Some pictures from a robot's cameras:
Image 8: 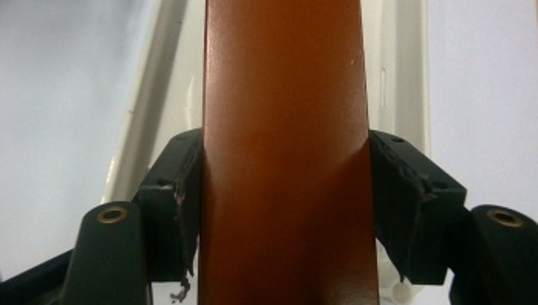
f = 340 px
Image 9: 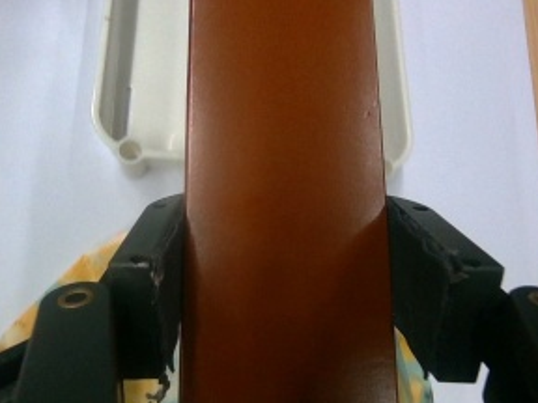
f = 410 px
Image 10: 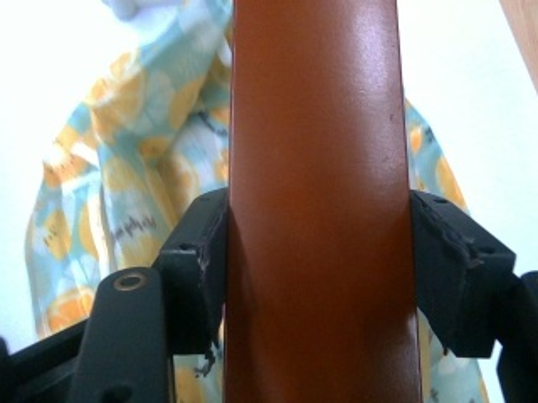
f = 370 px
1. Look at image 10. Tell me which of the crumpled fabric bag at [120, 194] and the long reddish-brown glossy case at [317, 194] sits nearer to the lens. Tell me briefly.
Going with the long reddish-brown glossy case.
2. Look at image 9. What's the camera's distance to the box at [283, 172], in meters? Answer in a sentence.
The camera is 0.086 m from the box at [283, 172].
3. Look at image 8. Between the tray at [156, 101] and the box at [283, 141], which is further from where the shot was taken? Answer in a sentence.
I think the tray.
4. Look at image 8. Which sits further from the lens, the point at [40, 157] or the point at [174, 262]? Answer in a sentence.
I think the point at [40, 157].
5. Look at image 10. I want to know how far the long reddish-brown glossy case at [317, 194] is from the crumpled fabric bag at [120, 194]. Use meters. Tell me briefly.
roughly 0.120 m
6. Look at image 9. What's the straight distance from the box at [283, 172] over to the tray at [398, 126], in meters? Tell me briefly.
Close to 0.224 m.
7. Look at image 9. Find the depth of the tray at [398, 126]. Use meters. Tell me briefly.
Approximately 0.287 m.
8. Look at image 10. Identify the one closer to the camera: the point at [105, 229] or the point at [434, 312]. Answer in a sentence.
The point at [434, 312] is closer to the camera.
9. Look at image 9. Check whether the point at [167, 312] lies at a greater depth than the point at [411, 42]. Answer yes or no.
no
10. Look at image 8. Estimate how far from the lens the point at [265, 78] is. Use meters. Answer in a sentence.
It's about 0.086 m away.
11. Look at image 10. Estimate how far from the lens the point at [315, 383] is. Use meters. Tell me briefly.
Depth: 0.077 m.
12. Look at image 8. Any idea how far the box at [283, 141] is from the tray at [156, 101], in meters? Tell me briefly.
Somewhere around 0.175 m.
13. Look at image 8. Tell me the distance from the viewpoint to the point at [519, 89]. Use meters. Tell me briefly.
Estimated at 0.326 m.
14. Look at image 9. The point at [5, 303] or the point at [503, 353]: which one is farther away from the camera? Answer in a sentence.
It would be the point at [5, 303].
